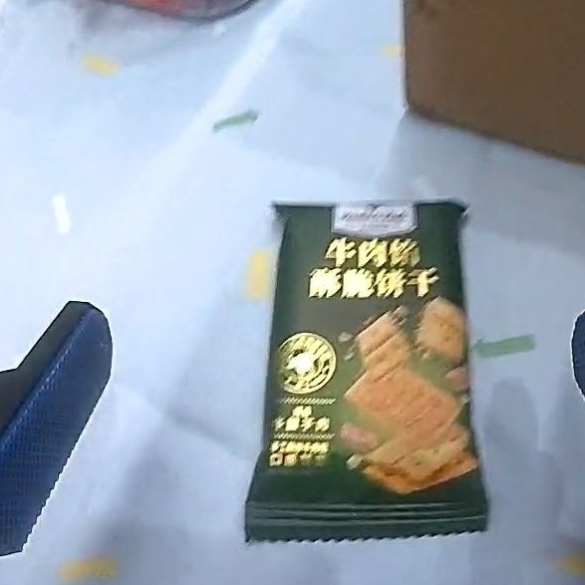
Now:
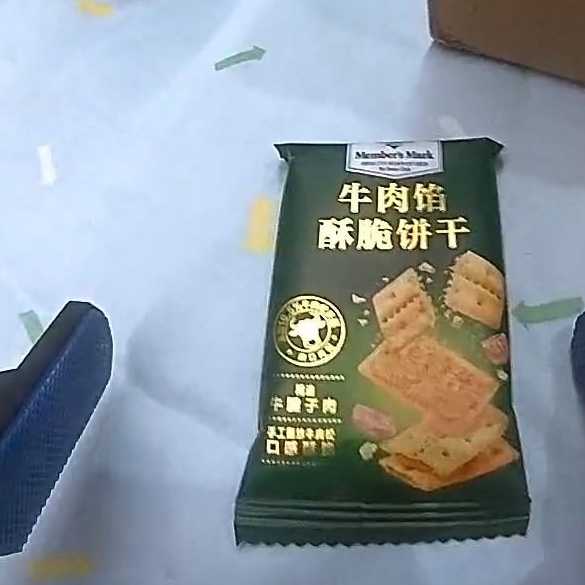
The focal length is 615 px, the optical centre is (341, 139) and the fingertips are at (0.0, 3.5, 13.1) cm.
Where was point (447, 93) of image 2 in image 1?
[420, 157]
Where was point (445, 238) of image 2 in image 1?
[417, 285]
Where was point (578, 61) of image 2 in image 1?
[535, 132]
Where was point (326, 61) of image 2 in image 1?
[312, 125]
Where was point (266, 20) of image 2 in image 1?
[259, 84]
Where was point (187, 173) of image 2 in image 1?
[192, 226]
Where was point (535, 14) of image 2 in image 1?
[498, 92]
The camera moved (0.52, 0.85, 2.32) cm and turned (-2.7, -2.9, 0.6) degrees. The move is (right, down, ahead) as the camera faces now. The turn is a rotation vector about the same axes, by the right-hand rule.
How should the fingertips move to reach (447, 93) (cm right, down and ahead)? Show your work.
Same point in image 1: (420, 157)
Lens distortion: small
With the camera's turn undone = (420, 157) rotated by (2.7, 2.9, -0.6) degrees = (452, 127)
Shift in y = 127 - 93 = 34 px
Pixels from centre = 127 - 139 = -12 px
Depth = (focal length * move down - pixels from centre * move ahead) / shift = (615 * 0.85 - (-12) * 2.32) / 34 = (522.75 - (-27.84)) / 34 = 550.59 / 34 = 16.2 cm
Right of the camera = (x - centre x) * depth / focal length = (447 - 341) * 16.2 / 615 = 2.8 cm
Down from the camera = (y - centre y) * depth / focal length = (93 - 139) * 16.2 / 615 = -1.2 cm
Offset = (right, down, depth) - fingertips = (2.8, -1.2, 16.2) - (0.0, 3.5, 13.1) = (2.8, -4.7, 3.1) cm
Between the fingers? no
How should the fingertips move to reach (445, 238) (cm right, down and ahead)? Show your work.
Same point in image 1: (417, 285)
Lens distortion: too large to triangulate
Estimated depth ~ 12.0 cm
Right of the camera = (x - centre x) * depth / focal length = (445 - 341) * 12.0 / 615 = 2.0 cm
Down from the camera = (y - centre y) * depth / focal length = (238 - 139) * 12.0 / 615 = 1.9 cm
Offset = (right, down, depth) - fingertips = (2.0, 1.9, 12.0) - (0.0, 3.5, 13.1) = (2.0, -1.6, -1.1) cm
Between the fingers? maybe
